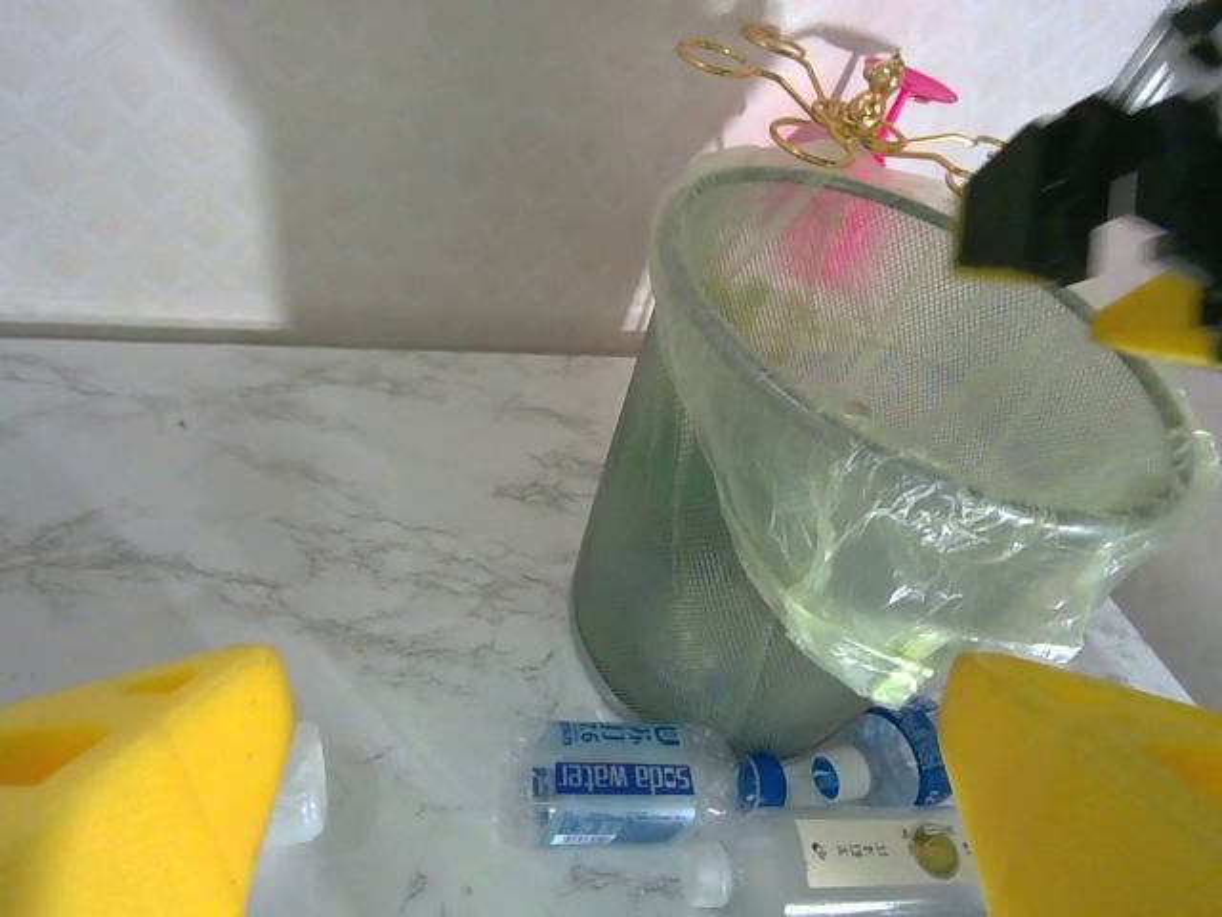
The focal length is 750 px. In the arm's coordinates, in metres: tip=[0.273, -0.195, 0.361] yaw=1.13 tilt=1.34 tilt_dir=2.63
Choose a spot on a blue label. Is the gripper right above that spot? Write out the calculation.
Blue label: pixel (579, 778)
Going straight down, the gripper lands: below the picture
Offset right in the picture ≈ 0.067 m
Offset up in the picture ≈ 0.114 m
Picture right, in the arm's axes = (cos(yaw), sin(yaw)) = (cos(1.13), sin(1.13)) = (0.427, 0.904)
Picture up, in the arm's axes = (-sin(yaw), cos(yaw)) = (-0.904, 0.427)
Move = offset right × picture right + offset up × picture up = 0.067 × (0.427, 0.904) + 0.114 × (-0.904, 0.427) = (-0.074, 0.109) m
New position = tip + move = (0.273, -0.195) + (-0.074, 0.109) = (0.199, -0.086) m
Length of the move = √((-0.074)² + 0.109²) = 0.132 m
Lined up (within 0.02 m)? 0.132 ≥ 0.02, so no
